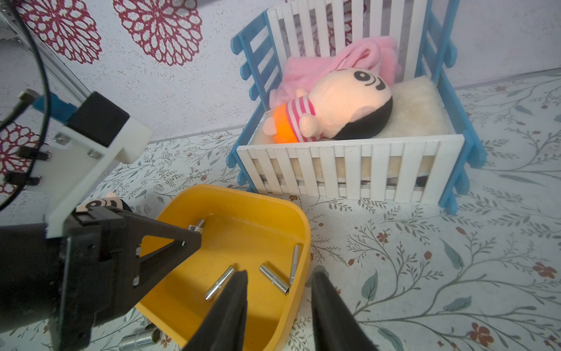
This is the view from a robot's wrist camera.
Question: Depth to the yellow storage box @ (242,194), please.
A: 50.7cm
B: 29.0cm
Answer: B

Question: Would you say the surface at (403,206) lies more than 19cm from where the camera is?
A: No
B: Yes
Answer: B

Question: How far into the scene is the surface at (403,180), counting from the camera?
A: 24.8cm
B: 14.3cm
Answer: A

Question: From where this photo was taken, how far away is the surface at (356,284)?
A: 38.9cm
B: 7.9cm
C: 13.5cm
D: 22.9cm
Answer: D

Question: Which sits further from the lens, the surface at (194,330) or the surface at (461,326)?
A: the surface at (461,326)
B: the surface at (194,330)
Answer: B

Question: What's the depth to the surface at (95,153)?
A: 2.6cm
B: 14.2cm
C: 4.5cm
D: 8.0cm
Answer: B

Question: So how far away from us is the surface at (160,274) in this picture?
A: 17.8cm
B: 8.8cm
C: 4.4cm
Answer: A

